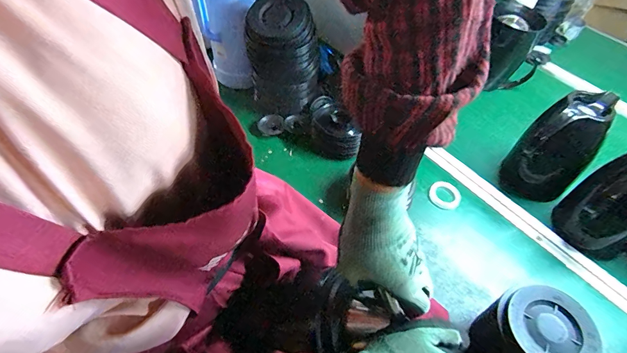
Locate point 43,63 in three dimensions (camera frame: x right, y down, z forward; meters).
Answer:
(-0.107, -0.045, 0.145)

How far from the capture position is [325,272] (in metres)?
0.428

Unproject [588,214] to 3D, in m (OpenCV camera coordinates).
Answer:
(0.485, 0.066, 0.643)

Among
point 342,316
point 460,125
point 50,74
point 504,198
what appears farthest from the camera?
point 460,125

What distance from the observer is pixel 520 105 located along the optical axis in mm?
885

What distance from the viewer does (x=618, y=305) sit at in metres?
0.578

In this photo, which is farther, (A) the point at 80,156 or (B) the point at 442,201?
(B) the point at 442,201

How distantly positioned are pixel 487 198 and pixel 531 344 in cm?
32.9

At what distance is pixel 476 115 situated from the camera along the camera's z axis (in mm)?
883

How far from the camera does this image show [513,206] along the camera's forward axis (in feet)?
2.260

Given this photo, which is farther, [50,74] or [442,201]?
[442,201]

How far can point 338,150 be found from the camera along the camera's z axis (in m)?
0.739

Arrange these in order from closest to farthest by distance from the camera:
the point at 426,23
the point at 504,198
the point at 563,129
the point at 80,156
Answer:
1. the point at 80,156
2. the point at 426,23
3. the point at 563,129
4. the point at 504,198

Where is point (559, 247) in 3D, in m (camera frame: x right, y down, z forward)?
(0.430, 0.124, 0.637)

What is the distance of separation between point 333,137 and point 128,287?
55.4cm

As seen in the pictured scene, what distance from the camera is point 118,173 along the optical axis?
186 mm

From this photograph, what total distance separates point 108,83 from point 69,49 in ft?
0.062

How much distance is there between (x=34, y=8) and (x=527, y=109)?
966mm

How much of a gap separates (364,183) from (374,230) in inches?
1.72

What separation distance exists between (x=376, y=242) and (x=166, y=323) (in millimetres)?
205

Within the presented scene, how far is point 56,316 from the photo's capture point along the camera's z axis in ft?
0.636

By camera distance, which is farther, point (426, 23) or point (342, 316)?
point (342, 316)

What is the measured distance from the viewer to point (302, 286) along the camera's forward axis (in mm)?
426
